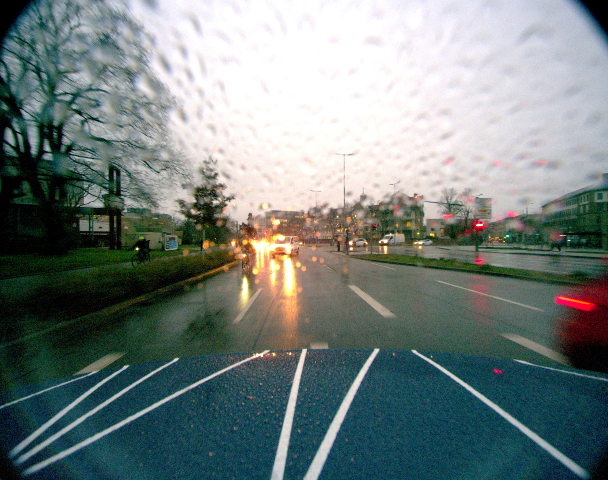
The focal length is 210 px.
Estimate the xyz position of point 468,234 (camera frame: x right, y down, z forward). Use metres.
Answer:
(59.95, -3.01, 78.28)

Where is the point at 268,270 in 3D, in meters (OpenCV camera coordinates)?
(-2.09, 1.60, 12.06)

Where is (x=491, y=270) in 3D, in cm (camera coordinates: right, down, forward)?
(827, 125, 946)

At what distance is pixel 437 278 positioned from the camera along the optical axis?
15.3ft

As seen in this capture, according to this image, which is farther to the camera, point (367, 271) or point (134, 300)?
point (367, 271)

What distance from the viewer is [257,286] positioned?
7.94 meters

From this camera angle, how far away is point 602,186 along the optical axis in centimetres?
7637

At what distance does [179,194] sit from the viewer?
15.2 metres

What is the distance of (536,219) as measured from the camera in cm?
2371

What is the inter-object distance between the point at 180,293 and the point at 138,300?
2464 mm

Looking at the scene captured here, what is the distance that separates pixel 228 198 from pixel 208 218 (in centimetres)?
172

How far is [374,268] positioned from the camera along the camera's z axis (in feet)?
37.9

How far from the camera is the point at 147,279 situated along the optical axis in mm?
7174

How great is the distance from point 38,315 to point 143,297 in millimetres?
2045

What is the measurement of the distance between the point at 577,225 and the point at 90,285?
413ft

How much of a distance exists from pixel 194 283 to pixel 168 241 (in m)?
19.4

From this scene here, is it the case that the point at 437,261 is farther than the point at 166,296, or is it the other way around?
the point at 437,261

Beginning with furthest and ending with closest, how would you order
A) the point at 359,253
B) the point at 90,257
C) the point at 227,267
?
the point at 359,253
the point at 90,257
the point at 227,267

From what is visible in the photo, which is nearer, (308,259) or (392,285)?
(392,285)

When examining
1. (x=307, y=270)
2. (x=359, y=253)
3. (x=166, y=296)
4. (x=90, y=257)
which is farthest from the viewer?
(x=359, y=253)

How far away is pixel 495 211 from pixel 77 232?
4924 cm

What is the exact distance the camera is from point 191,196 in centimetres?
1163

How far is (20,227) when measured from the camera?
721 inches
